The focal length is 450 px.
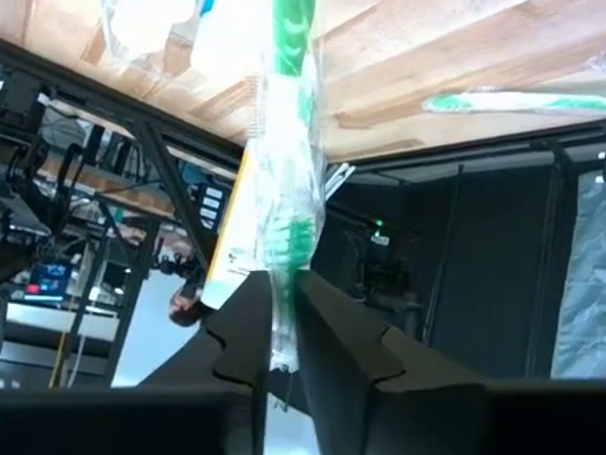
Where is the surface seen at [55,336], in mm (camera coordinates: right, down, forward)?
(-2564, 1132, 4367)

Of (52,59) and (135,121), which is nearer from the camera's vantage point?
(52,59)

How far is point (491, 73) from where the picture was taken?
12.40 inches

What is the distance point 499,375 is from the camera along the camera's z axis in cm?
221.3

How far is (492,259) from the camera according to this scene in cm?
243.6

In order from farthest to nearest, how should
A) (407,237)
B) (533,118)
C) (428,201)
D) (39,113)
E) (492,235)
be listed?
1. (428,201)
2. (492,235)
3. (407,237)
4. (39,113)
5. (533,118)

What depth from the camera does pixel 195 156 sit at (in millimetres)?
624

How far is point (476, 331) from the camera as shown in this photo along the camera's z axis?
93.29 inches

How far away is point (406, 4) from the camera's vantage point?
26.4 cm

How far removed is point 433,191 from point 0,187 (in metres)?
2.697

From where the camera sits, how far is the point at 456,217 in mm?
2691

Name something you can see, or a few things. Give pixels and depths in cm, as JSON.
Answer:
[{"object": "wrapped green toothbrush", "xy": [285, 208], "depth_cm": 10.6}]

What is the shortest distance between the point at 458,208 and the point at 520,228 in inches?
15.69

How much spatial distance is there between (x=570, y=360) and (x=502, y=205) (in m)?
0.833

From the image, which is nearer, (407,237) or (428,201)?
(407,237)

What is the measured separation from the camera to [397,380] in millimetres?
63

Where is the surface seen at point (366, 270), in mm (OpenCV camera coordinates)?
(104, 72, 779)

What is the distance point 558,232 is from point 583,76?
7.152ft
